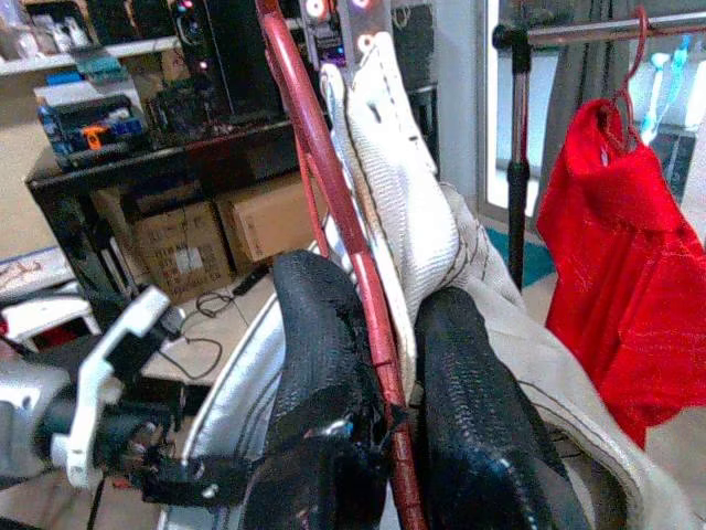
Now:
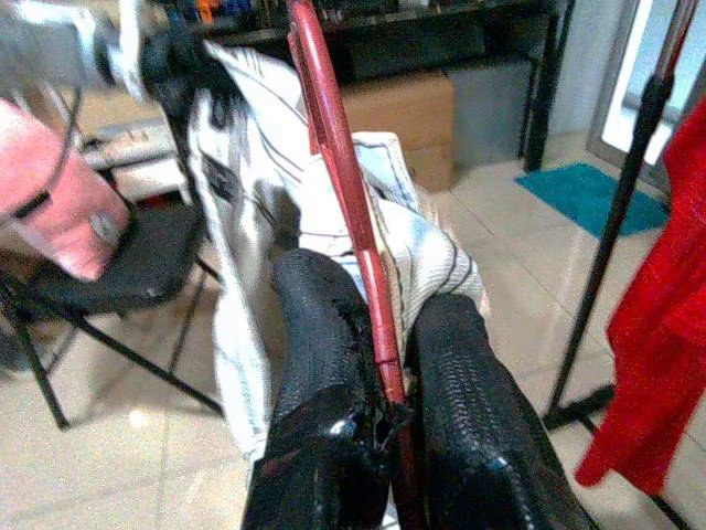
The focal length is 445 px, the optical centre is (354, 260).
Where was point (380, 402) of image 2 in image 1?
on the gripper
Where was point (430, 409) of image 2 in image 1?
on the gripper
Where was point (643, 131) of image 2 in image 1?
[515, 205]
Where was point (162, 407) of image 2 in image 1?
out of view
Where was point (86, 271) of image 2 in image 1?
out of view
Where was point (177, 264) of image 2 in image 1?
hidden
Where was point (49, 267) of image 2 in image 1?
out of view
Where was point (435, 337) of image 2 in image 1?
on the gripper
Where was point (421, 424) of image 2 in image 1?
on the gripper
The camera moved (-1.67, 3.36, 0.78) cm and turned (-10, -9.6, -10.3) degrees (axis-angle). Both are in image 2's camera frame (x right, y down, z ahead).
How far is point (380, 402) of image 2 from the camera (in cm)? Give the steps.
In image 1: it moves with the camera, so can't triangulate
Depth ~ 6.2 cm
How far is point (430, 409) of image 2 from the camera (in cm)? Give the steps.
In image 1: it moves with the camera, so can't triangulate
Depth ~ 6.4 cm
